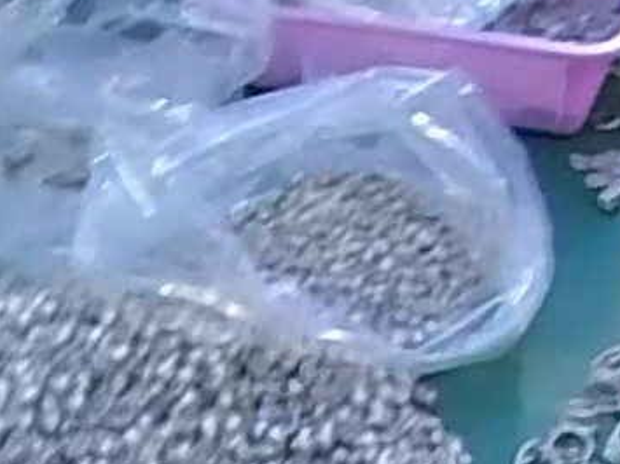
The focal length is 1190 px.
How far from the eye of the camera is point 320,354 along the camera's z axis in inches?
22.08

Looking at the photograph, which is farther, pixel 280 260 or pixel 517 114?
pixel 517 114

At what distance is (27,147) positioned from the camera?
0.747 meters

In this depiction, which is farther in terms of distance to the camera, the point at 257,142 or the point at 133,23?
the point at 133,23

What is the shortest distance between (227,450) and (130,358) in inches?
2.38

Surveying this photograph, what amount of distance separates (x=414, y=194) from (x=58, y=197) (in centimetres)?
20.4

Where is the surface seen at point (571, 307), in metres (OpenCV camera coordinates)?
(0.133, 0.038, 0.601)

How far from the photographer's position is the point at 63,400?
1.690 ft

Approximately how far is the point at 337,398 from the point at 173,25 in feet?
0.933

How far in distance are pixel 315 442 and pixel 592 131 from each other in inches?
11.79

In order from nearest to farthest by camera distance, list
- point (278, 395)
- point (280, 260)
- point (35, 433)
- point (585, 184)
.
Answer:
point (35, 433), point (278, 395), point (280, 260), point (585, 184)

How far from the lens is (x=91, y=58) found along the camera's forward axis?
70.1 centimetres

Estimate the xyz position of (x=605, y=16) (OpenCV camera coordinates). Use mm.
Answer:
(201, -147, 805)

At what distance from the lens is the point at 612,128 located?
28.83 inches

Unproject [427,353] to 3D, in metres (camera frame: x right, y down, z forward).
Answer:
(0.056, 0.058, 0.566)

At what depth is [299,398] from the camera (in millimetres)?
553

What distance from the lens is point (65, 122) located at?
2.330 feet

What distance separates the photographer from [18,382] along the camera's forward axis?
0.515 metres

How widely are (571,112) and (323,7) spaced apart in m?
0.168

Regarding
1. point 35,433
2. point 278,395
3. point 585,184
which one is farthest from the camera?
point 585,184

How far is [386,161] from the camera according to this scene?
2.172 feet

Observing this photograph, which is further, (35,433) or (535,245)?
(535,245)

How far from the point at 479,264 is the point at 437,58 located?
0.458ft
